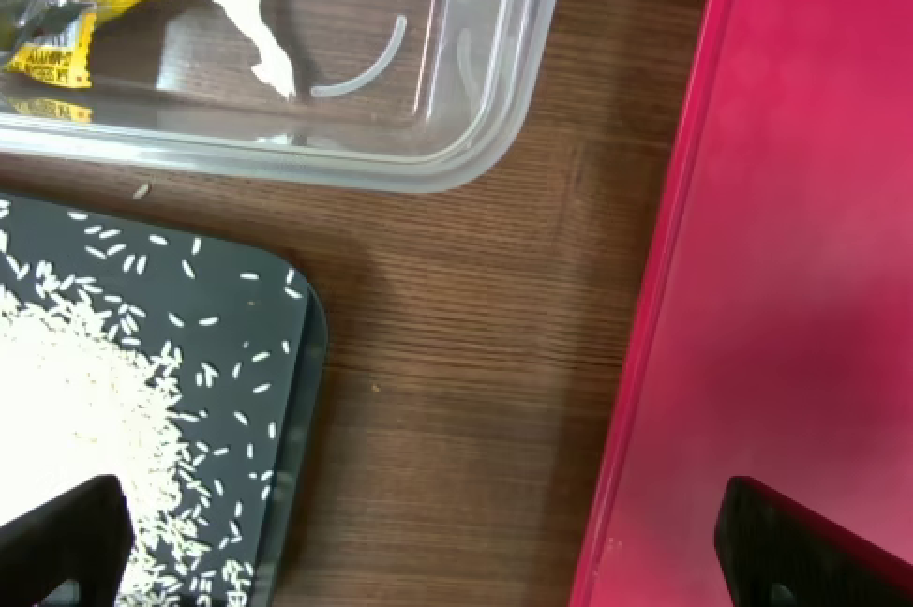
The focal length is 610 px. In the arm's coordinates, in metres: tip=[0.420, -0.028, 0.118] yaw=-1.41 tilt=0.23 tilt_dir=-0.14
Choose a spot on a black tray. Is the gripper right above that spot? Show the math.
Black tray: pixel (267, 308)
Going straight down, the gripper lands at: (400, 304)
Error right in the image ≈ -0.047 m
Error up in the image ≈ 0.000 m
Image right, in the arm's axes = (cos(yaw), sin(yaw)) = (cos(-1.41), sin(-1.41)) = (0.160, -0.987)
Image up, in the arm's axes = (-sin(yaw), cos(yaw)) = (0.987, 0.160)
Move = error right · image right + error up · image up = -0.047 · (0.160, -0.987) + 0.000 · (0.987, 0.160) = (-0.008, 0.046) m
New position = tip + move = (0.420, -0.028) + (-0.008, 0.046) = (0.412, 0.018) m
Distance to move = √((-0.008)² + 0.046²) = 0.047 m
Lined up (within 0.02 m)? 0.047 ≥ 0.02, so no
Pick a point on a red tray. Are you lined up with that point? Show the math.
Red tray: pixel (825, 373)
Going straight down, the gripper lands at: (400, 304)
Error right in the image ≈ 0.169 m
Error up in the image ≈ -0.030 m
Image right, in the arm's axes = (cos(yaw), sin(yaw)) = (cos(-1.41), sin(-1.41)) = (0.160, -0.987)
Image up, in the arm's axes = (-sin(yaw), cos(yaw)) = (0.987, 0.160)
Move = error right · image right + error up · image up = 0.169 · (0.160, -0.987) + (-0.030) · (0.987, 0.160) = (-0.003, -0.172) m
New position = tip + move = (0.420, -0.028) + (-0.003, -0.172) = (0.417, -0.200) m
Distance to move = √((-0.003)² + (-0.172)²) = 0.172 m
Lined up (within 0.02 m)? 0.172 ≥ 0.02, so no
